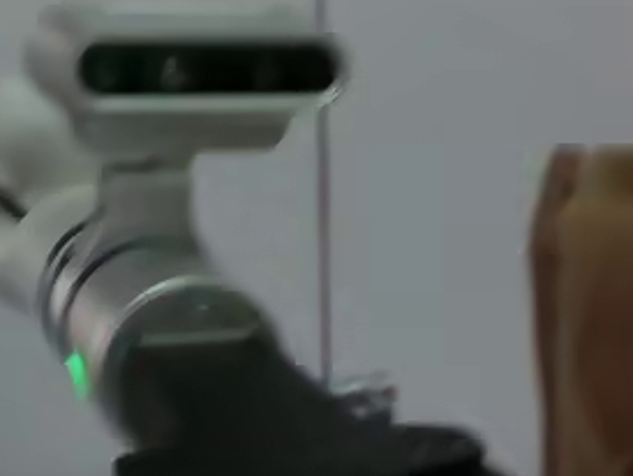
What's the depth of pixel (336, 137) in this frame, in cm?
Maybe 79.1 centimetres.
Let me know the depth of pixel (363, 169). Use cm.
Depth: 79.5 centimetres.
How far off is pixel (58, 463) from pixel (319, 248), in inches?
Looks like 7.5 inches.
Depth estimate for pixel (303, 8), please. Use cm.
I'd say 78.2 centimetres.
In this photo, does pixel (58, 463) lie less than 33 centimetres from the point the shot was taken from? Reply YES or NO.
NO
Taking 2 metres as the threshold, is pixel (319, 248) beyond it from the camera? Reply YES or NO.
NO
